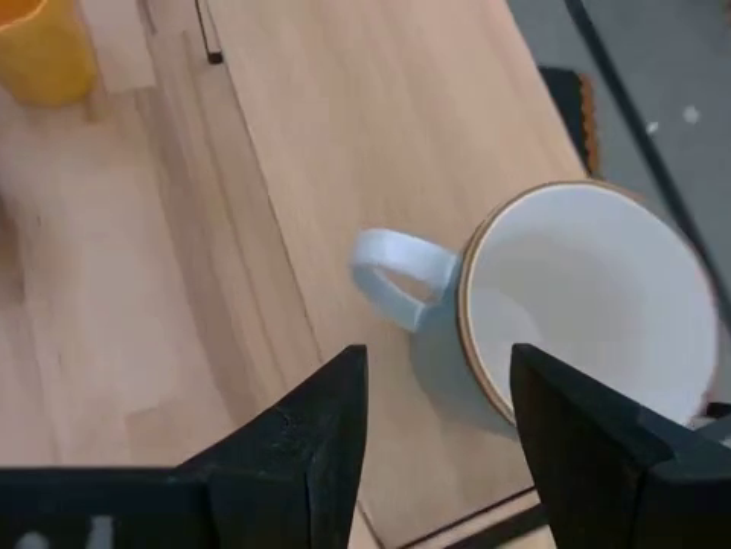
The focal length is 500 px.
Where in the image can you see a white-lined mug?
(584, 311)

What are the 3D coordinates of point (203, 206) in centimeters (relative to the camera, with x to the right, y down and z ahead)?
(-13.6, -5.7, 42.6)

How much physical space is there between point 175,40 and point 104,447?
354 mm

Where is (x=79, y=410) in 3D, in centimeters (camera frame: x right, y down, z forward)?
(-20.8, 10.0, 37.2)

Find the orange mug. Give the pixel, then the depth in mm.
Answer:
(28,44), 360 mm

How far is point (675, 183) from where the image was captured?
151.0cm

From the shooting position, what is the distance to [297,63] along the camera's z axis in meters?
0.304

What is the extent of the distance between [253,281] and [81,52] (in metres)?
0.227

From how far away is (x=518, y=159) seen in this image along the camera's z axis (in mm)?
307

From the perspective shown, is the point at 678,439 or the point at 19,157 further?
the point at 19,157

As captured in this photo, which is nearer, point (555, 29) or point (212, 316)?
point (212, 316)

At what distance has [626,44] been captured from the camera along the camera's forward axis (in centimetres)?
162.4

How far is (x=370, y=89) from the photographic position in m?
0.306

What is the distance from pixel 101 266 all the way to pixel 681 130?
177.8cm

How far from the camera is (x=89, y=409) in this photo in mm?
373

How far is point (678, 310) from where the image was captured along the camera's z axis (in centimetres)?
16.6

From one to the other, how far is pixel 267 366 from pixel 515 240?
276mm

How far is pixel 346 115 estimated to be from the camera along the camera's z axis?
0.299m

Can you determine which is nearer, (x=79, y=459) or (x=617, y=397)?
(x=617, y=397)
